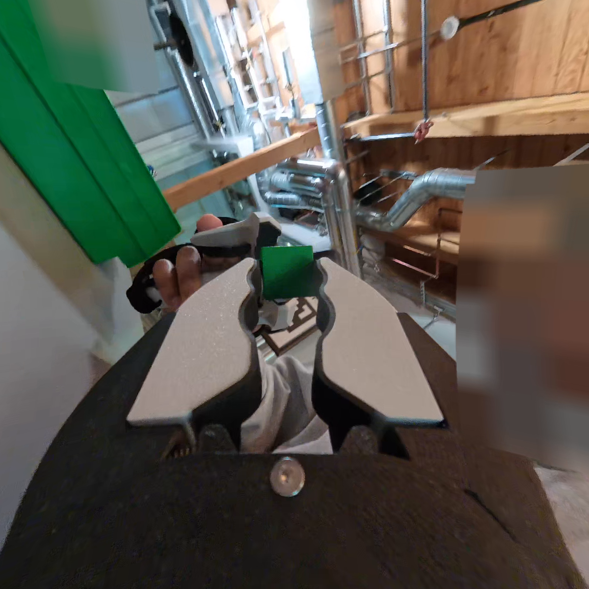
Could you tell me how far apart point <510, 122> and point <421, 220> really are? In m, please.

1.55 metres

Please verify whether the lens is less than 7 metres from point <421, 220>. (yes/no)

yes

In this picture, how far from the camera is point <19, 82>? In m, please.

0.24 metres

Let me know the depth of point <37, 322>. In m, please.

0.15 metres

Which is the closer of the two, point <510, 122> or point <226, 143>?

point <510, 122>

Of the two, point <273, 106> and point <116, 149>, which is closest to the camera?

point <116, 149>

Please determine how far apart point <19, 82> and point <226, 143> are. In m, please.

4.90 metres

